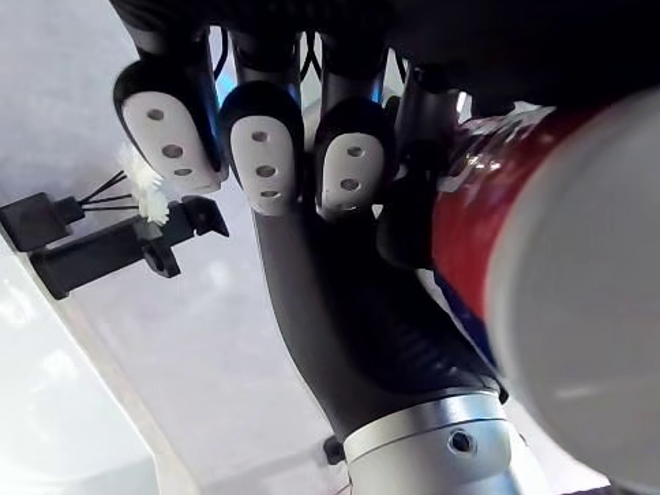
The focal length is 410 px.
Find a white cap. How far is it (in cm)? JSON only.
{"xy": [636, 289], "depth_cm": 4.8}
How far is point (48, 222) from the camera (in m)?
0.359
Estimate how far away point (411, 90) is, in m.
0.099
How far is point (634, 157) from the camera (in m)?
0.046
